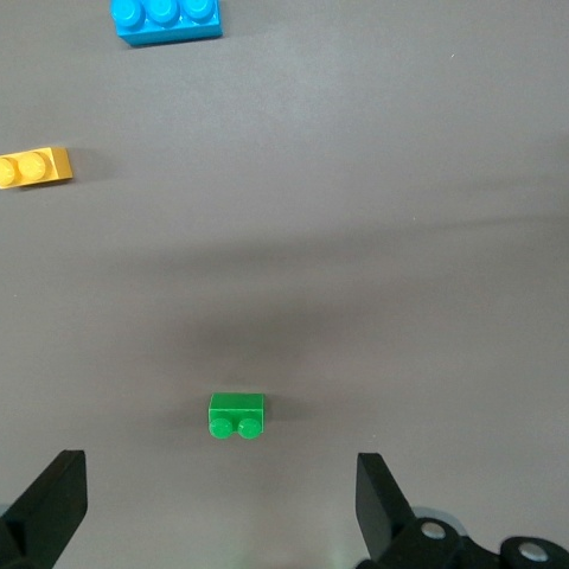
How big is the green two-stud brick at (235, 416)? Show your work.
Actual span ≈ 6.4 cm
Opposite edges: (208, 416), (264, 416)
Span in pixels = 264 − 208 = 56 px
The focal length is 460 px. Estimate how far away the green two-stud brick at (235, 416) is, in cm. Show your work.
Distance from the camera = focal length × actual span ÷ span in pixels = 460 × 6.4 ÷ 56 = 52.6 cm
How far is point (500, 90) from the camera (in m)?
0.447
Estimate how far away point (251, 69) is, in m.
0.445
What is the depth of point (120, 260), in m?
0.507
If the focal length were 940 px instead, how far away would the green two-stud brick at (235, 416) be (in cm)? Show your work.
Distance from the camera = focal length × actual span ÷ span in pixels = 940 × 6.4 ÷ 56 = 107.4 cm
